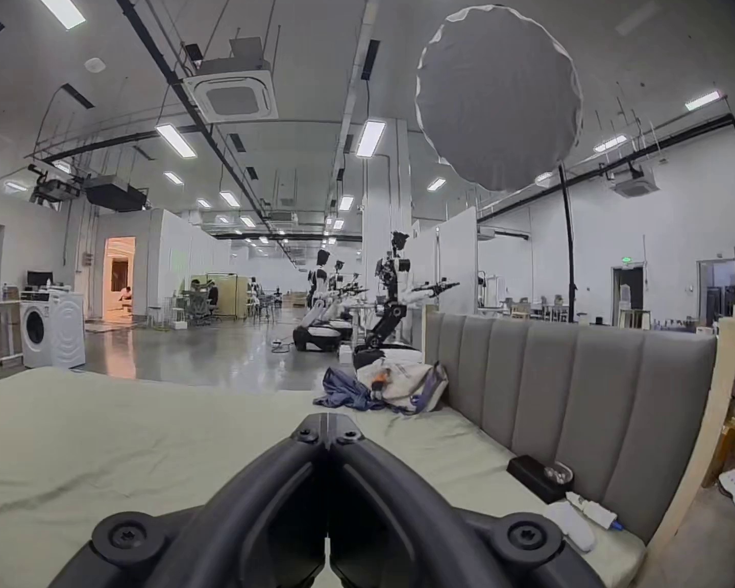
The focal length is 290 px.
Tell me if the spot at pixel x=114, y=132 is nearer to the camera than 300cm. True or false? false
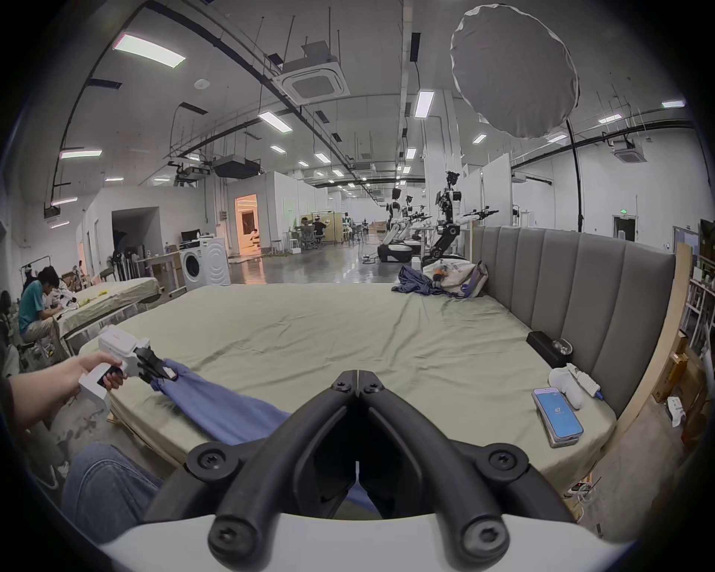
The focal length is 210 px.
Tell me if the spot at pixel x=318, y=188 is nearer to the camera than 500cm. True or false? false
